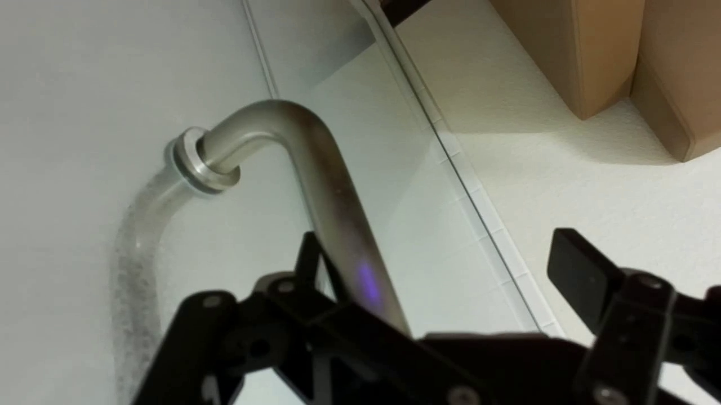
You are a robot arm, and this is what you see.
Prompt: Work out how far point (256,310) is from the camera's viewpoint.
Response: 11.2 cm

Prompt: Work out how far point (636,73) is from the camera's viewpoint.
Response: 74.2 cm

Prompt: Work out how far point (644,306) is from the camera's viewpoint.
Response: 10.0 cm

Prompt: Work out how far point (655,313) is from the camera's viewpoint.
Response: 9.6 cm

